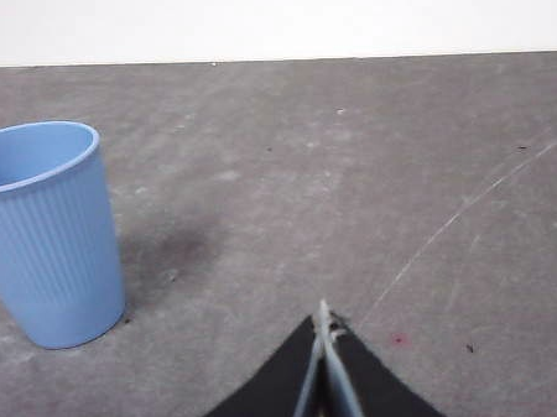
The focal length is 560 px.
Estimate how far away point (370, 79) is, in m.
0.648
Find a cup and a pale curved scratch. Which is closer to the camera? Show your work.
Cup: pixel (35, 236), depth ≈ 23.4 cm
Pale curved scratch: pixel (495, 184), depth ≈ 42.4 cm
Depths: 23.4 < 42.4
Closer to the camera: cup
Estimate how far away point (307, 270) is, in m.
0.355
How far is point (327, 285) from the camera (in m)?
0.342
